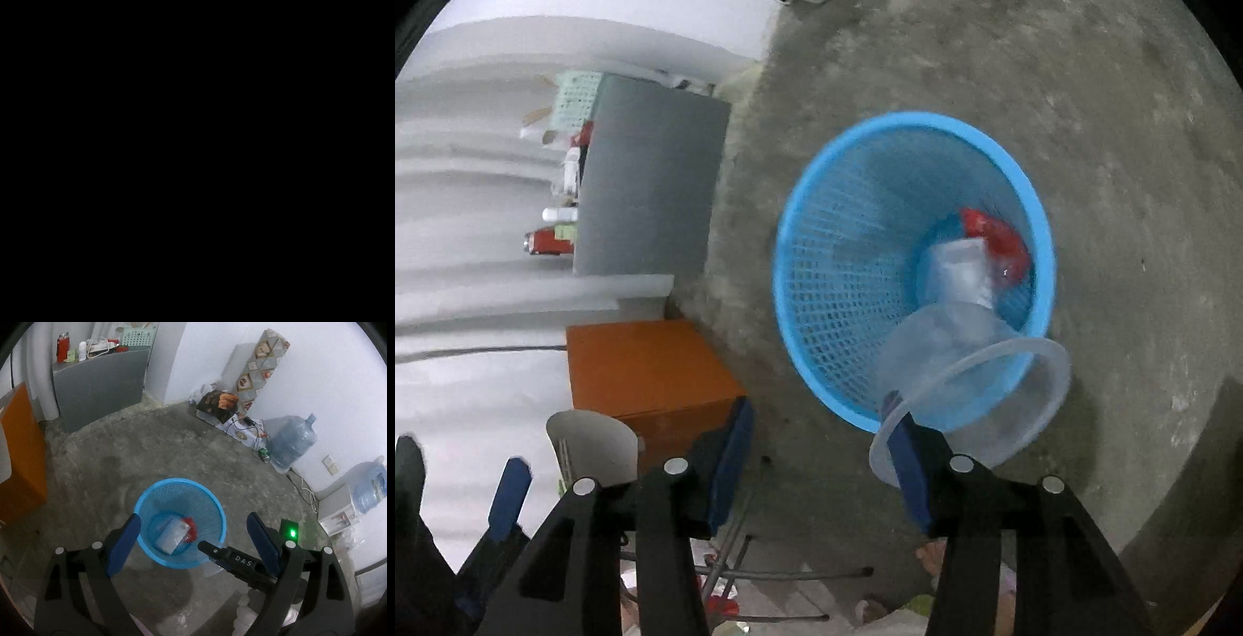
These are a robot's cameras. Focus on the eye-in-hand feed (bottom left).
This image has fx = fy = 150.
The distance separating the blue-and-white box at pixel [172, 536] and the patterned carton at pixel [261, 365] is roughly one hundred nine centimetres.
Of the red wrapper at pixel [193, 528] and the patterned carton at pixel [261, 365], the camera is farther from the patterned carton.
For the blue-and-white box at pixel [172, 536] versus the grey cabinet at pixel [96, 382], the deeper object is the grey cabinet.
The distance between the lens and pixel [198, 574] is fifty centimetres.
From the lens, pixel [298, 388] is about seventy-two centimetres away.
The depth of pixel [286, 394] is eighty-two centimetres.
